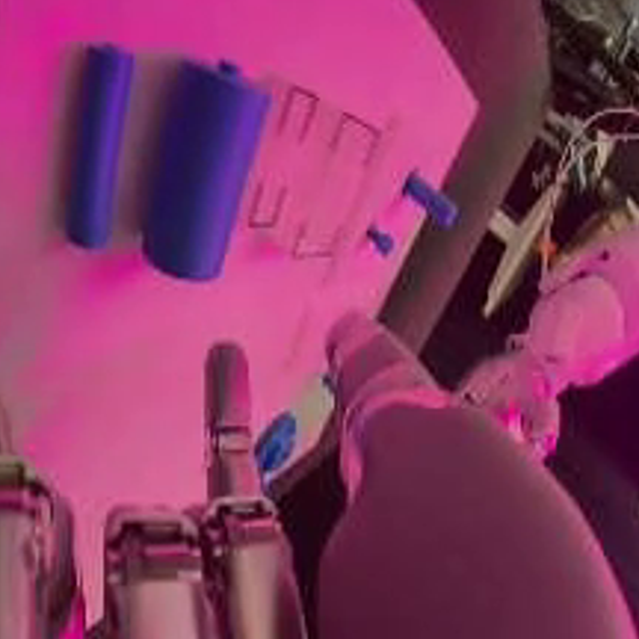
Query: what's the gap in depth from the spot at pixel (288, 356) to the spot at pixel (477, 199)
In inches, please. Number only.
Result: 9.6
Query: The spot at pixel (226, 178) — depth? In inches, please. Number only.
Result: 5.3
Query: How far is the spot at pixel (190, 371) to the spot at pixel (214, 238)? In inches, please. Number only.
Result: 3.9
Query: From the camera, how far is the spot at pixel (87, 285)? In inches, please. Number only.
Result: 5.5
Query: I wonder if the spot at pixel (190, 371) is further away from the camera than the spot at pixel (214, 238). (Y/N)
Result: Y.
